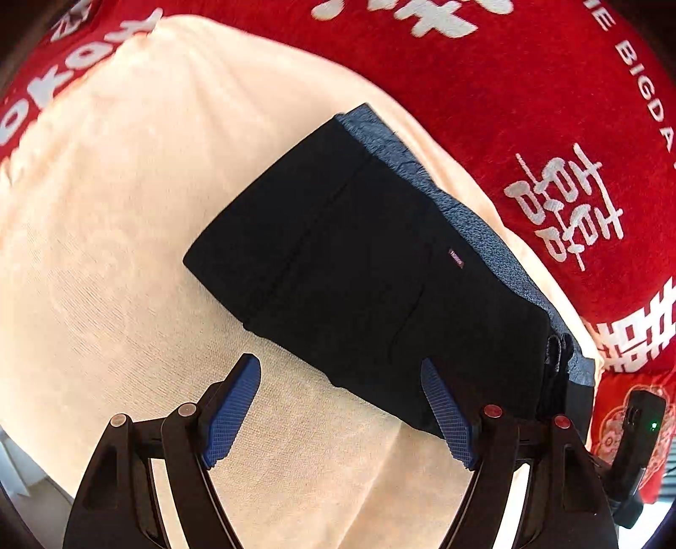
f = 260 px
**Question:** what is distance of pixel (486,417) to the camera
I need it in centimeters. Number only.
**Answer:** 6.3

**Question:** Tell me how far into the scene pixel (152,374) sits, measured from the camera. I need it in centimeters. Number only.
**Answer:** 8.5

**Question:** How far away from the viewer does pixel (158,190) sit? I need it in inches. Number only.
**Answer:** 3.9

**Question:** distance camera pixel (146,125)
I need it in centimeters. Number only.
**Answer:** 9.9

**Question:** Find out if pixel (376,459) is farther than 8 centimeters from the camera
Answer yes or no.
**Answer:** yes

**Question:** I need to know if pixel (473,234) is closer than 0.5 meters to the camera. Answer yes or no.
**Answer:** yes

